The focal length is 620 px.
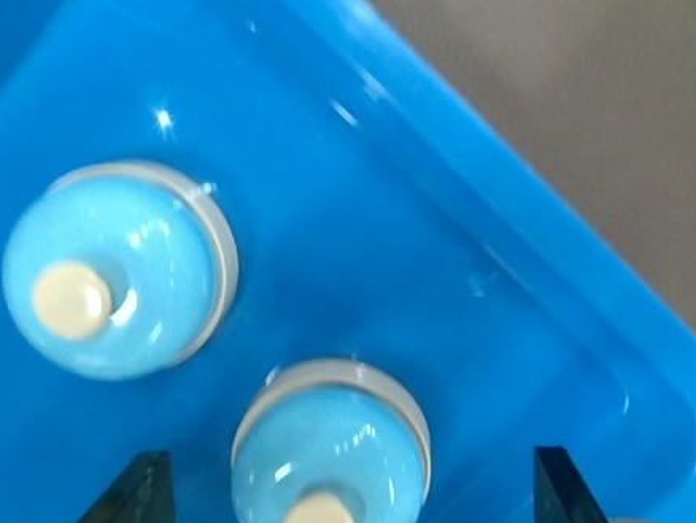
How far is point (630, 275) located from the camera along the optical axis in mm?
158

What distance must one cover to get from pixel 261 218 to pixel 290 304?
29 mm

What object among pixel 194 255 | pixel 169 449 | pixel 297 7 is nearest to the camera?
pixel 297 7

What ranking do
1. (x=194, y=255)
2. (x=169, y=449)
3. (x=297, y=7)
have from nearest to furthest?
1. (x=297, y=7)
2. (x=194, y=255)
3. (x=169, y=449)

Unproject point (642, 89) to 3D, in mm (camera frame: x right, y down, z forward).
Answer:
(90, -52, 178)

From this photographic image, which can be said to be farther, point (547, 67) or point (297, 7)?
point (547, 67)

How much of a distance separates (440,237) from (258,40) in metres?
0.08

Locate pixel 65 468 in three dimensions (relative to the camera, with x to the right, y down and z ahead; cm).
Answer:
(-9.7, 7.1, 22.2)

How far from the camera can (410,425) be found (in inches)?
7.34

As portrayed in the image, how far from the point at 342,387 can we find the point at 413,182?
6.6cm

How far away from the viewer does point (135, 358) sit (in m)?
0.17

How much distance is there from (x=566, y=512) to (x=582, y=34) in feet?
0.44

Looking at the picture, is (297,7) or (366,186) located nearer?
(297,7)

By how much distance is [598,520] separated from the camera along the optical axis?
0.11 meters

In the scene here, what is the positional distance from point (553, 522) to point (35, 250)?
5.61 inches

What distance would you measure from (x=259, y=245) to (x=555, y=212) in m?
0.09

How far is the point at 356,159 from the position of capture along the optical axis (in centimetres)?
18.8

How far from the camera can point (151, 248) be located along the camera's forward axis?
0.550 ft

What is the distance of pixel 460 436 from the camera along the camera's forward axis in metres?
0.21

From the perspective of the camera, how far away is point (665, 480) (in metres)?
0.18

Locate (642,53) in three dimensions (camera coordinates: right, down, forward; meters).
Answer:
(0.089, -0.063, 0.176)

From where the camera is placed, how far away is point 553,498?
5.01 inches

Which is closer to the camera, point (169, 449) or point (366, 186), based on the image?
point (366, 186)
